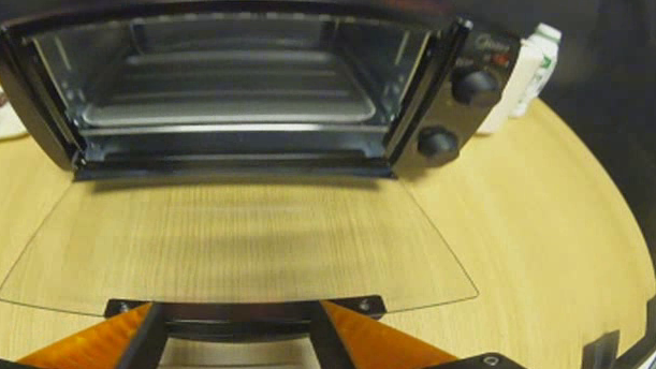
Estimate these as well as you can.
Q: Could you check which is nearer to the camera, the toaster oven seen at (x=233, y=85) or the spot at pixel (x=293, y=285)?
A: The spot at pixel (x=293, y=285)
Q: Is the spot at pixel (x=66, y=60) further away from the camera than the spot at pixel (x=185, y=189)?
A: No
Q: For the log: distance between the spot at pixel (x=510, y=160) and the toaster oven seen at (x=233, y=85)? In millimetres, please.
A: Around 372 millimeters
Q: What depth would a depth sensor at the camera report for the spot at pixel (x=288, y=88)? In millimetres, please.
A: Around 325 millimeters
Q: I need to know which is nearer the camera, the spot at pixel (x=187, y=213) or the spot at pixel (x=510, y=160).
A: The spot at pixel (x=187, y=213)
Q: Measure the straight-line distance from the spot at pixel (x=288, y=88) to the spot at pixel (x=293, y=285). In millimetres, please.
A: Around 206 millimeters
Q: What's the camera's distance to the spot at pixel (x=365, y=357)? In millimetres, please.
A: Around 103 millimeters
